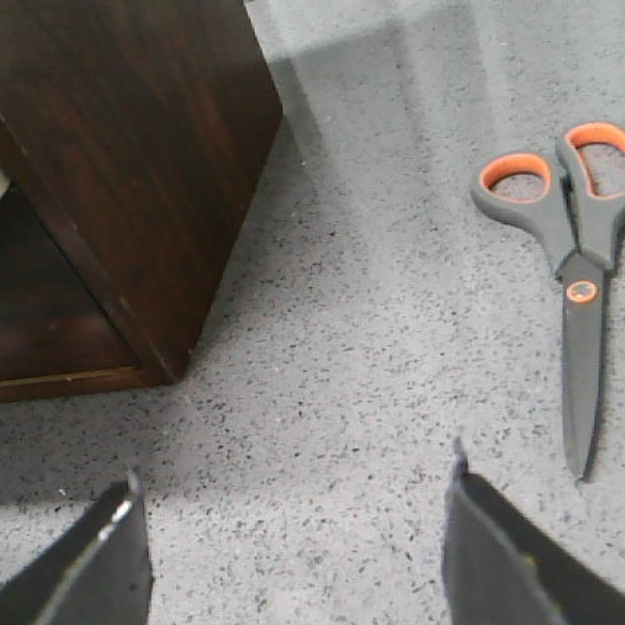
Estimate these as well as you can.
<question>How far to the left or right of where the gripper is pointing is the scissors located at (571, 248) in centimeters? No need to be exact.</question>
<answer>12 centimeters to the right to line up with the scissors located at (571, 248).</answer>
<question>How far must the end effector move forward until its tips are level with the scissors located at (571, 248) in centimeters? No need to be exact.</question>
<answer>19 centimeters.</answer>
